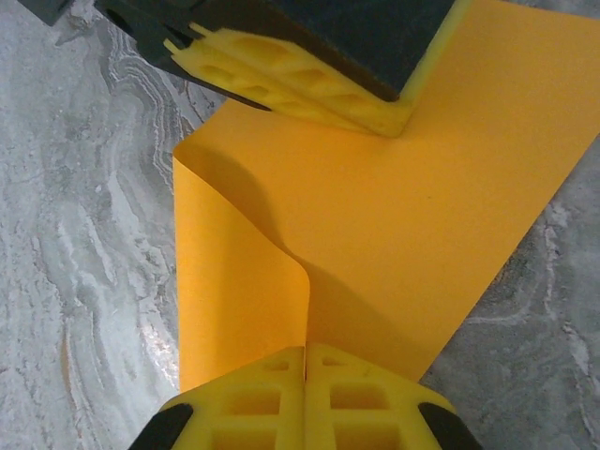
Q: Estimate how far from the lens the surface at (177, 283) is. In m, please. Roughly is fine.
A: 0.11 m
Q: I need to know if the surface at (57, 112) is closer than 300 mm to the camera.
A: Yes
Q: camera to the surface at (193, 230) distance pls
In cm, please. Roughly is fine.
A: 11 cm
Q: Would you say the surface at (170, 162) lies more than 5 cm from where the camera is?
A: Yes
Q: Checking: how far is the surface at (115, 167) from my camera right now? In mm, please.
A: 130 mm
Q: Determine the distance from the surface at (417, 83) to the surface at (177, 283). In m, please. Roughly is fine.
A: 0.09 m
